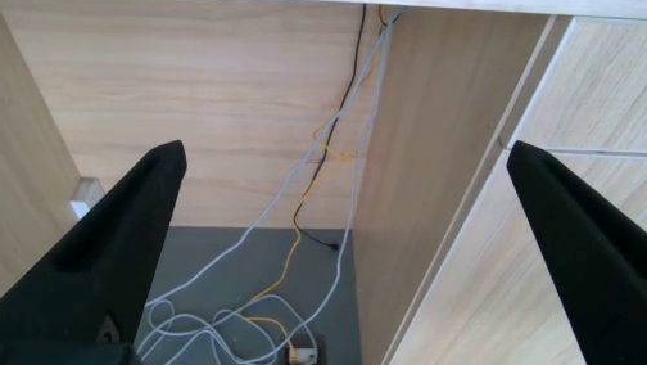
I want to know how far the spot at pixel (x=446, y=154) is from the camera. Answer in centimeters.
approx. 49.4 cm
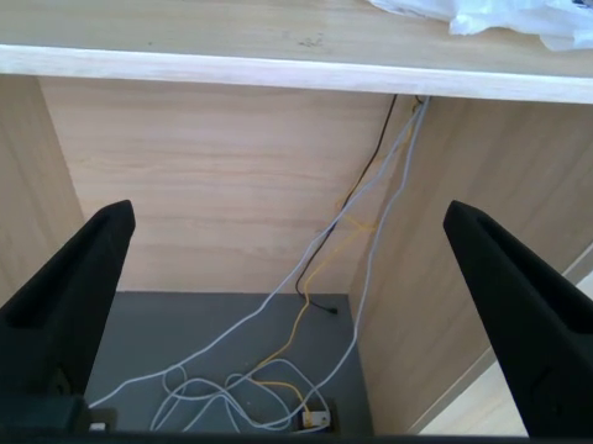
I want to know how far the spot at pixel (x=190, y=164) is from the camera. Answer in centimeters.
approx. 90.2 cm
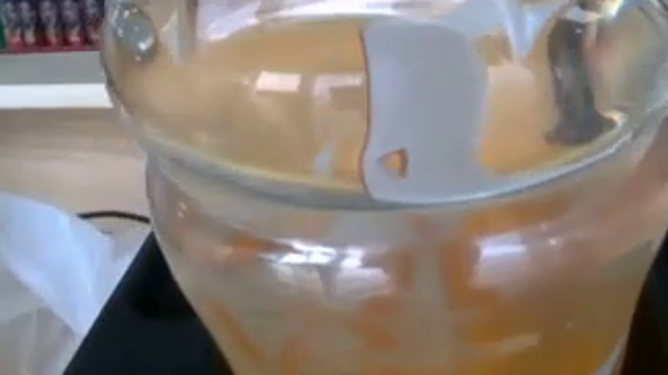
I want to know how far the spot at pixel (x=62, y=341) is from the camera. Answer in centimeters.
approx. 46.2 cm
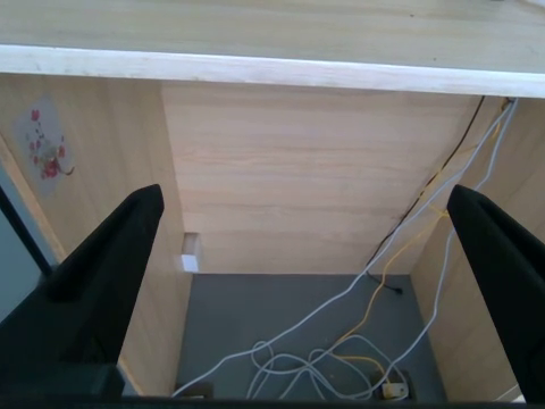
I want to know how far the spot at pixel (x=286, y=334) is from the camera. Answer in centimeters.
approx. 112.0 cm
